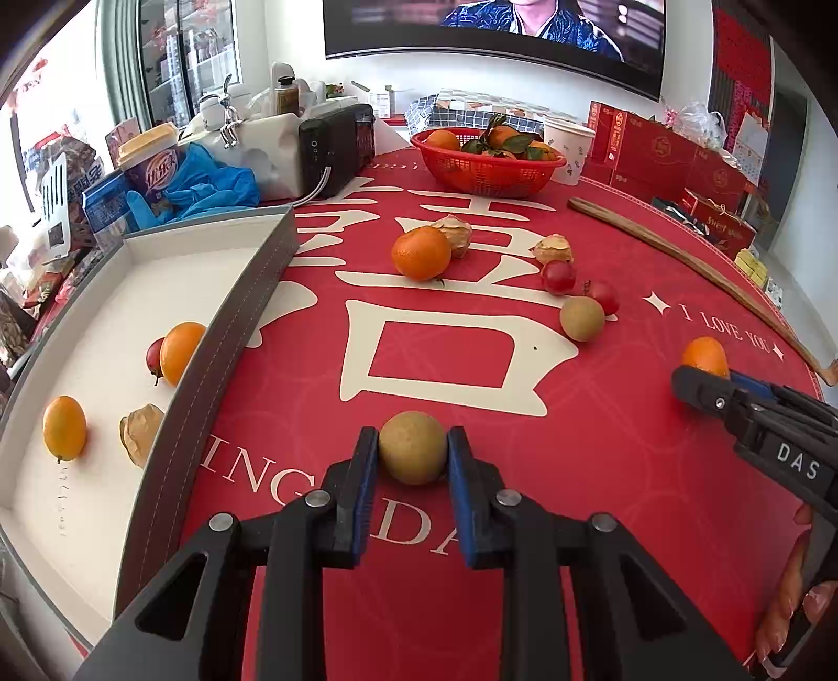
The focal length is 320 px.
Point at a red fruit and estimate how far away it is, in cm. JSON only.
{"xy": [155, 354], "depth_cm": 13.7}
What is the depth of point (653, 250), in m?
0.248
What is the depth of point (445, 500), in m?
0.115
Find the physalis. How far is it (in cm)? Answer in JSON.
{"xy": [140, 432], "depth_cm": 10.1}
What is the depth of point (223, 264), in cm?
21.8
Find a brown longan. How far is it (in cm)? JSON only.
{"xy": [412, 454], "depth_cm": 10.5}
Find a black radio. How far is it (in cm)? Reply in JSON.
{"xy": [335, 150], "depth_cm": 26.5}
